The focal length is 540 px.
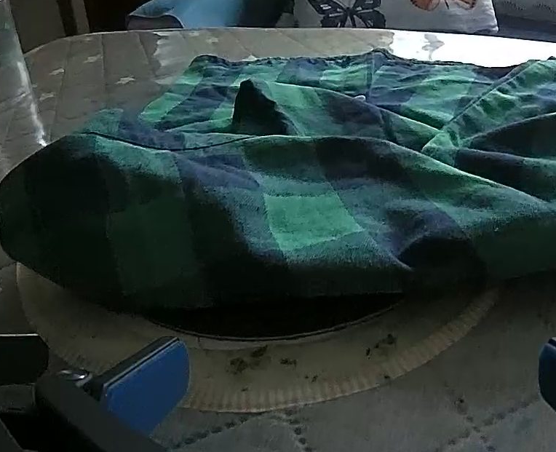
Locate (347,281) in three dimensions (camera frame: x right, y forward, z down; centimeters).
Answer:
(3.1, 24.1, 2.5)

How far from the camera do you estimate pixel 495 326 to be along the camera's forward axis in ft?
0.747

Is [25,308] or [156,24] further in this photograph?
[156,24]

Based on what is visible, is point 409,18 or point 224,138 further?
point 409,18

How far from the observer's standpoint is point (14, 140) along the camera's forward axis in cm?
49.1

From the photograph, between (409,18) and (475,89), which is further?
(409,18)

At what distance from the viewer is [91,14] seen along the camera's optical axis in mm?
2631

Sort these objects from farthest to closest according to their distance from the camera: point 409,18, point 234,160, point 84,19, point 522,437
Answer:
1. point 84,19
2. point 409,18
3. point 234,160
4. point 522,437

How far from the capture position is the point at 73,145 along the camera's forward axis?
270 millimetres

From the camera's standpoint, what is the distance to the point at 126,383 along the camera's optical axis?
101 mm

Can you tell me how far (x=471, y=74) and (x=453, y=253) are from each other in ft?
0.913

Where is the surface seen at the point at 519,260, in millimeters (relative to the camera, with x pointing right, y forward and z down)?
(111, 232, 16)

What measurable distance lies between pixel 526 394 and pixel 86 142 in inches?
9.57

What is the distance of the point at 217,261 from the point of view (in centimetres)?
25.3

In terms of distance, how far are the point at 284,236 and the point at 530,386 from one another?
0.132 m

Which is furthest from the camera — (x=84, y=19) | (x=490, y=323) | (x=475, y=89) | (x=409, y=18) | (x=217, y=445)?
(x=84, y=19)

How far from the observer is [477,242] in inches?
9.23

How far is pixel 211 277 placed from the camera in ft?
0.835

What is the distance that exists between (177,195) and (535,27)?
1653 millimetres

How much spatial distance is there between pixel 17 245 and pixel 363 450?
0.200 metres

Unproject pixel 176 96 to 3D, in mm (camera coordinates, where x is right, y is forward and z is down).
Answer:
(-95, 483, -117)

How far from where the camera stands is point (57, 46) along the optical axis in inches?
30.84

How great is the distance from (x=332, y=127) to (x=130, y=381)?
302mm
